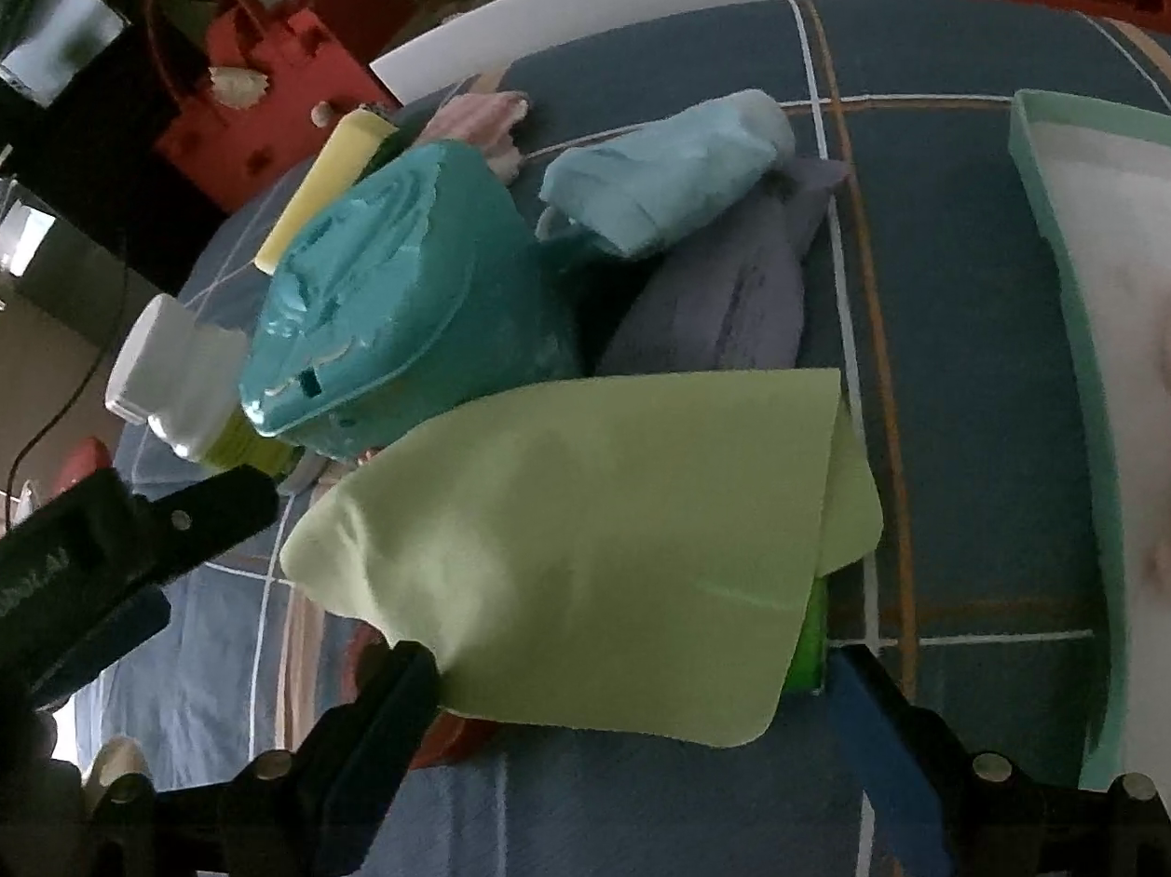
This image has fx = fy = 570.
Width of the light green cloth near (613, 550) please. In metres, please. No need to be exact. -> 0.08 metres.
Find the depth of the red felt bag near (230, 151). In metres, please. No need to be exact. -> 0.42 metres.
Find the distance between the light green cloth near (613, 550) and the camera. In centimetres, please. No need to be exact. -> 12 centimetres.
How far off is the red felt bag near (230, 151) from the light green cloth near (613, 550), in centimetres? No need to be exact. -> 64 centimetres.
